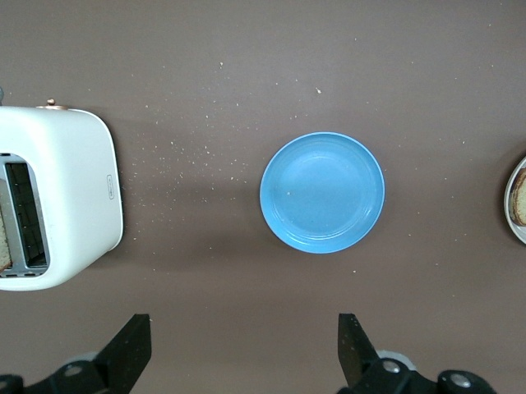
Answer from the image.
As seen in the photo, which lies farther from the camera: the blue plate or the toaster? blue plate
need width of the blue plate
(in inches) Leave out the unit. 7.9
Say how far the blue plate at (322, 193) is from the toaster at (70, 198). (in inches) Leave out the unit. 14.1
